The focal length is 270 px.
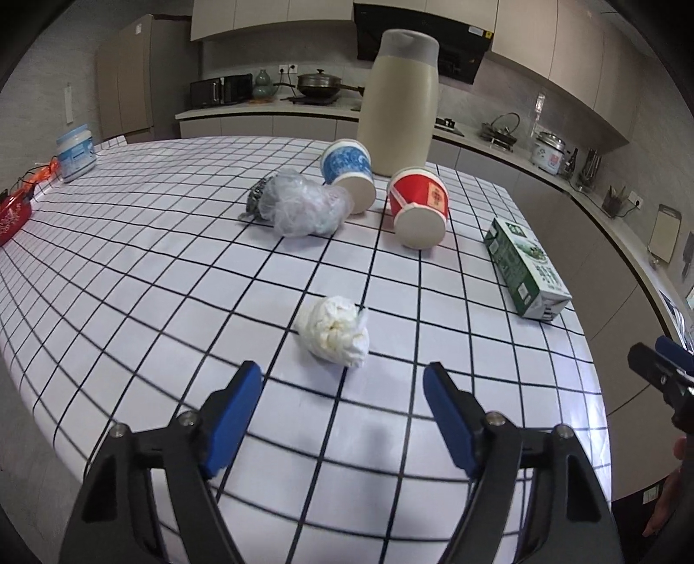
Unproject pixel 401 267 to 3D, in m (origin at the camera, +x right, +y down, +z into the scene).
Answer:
(0.059, -0.027, 0.241)

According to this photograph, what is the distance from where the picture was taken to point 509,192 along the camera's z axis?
137.3 centimetres

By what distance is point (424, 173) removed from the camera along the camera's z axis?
0.859 ft

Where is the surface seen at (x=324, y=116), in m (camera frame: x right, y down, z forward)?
(-0.085, -1.123, 1.377)

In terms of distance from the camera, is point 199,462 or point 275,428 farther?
point 275,428

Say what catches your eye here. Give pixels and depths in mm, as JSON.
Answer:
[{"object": "red paper cup", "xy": [418, 208], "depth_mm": 227}, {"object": "blue paper cup", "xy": [349, 173], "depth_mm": 263}, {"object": "crumpled plastic bag", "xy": [303, 208], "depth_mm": 216}, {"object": "crumpled tissue", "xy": [334, 330], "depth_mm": 150}, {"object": "checked tablecloth", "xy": [129, 277], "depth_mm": 198}]

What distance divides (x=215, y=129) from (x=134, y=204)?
5.698ft

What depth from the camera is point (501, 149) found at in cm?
134.8

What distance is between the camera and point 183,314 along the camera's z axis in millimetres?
180

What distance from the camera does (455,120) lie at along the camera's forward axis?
157.5 cm

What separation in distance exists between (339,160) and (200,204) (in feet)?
0.603

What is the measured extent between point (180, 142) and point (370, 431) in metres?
0.779

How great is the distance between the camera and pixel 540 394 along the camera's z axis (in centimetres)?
15.7

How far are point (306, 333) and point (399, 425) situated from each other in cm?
8.1

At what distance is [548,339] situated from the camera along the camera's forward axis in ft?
0.644

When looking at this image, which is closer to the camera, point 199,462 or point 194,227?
point 199,462

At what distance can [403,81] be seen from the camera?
288 mm

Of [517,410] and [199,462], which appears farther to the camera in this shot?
[517,410]
